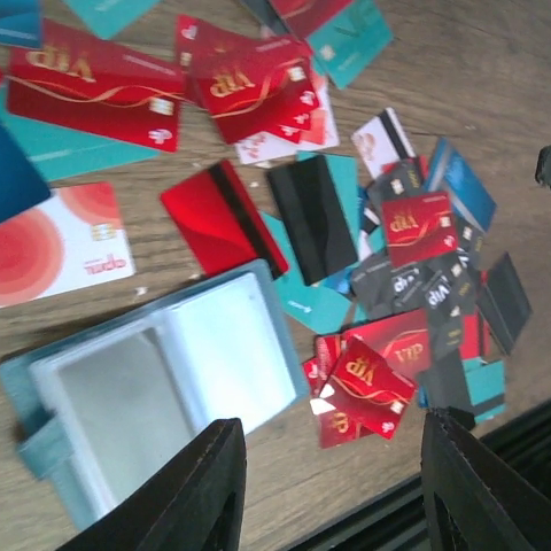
[request] Pushing the red card at column 86, row 83 rightward: does that bring it nearer the image centre?
[reply] yes
[request] Turn the photo upside down with a half-turn. Is the thin credit card at column 210, row 207 then to the left or right of the red card at column 86, row 83?
[reply] left
[request] Looking from the bottom of the picture upward, is the red card at column 86, row 83 seen later than the black VIP card at column 302, row 186?
[reply] yes
[request] To list the black VIP card at column 302, row 186 ahead of the thin credit card at column 210, row 207 when naming things across the image from one edge to the other, which edge, right or left, do you begin at?
[reply] right
